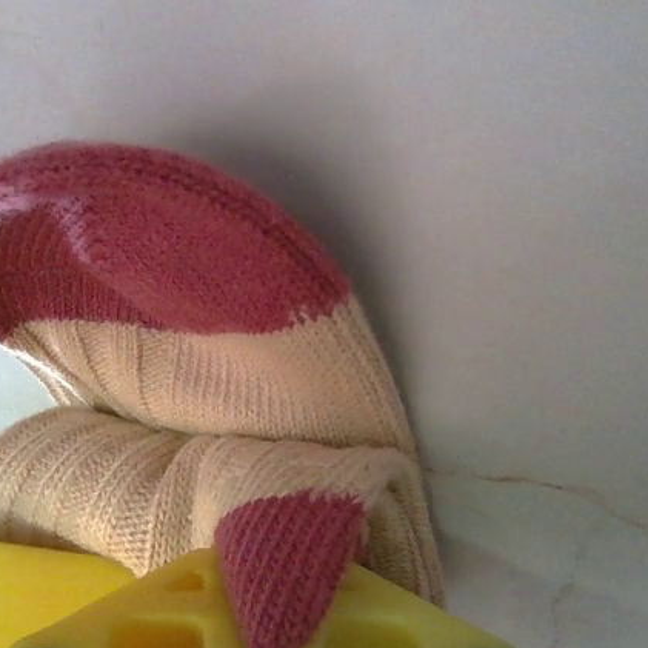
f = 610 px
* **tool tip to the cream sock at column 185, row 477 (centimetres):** 2
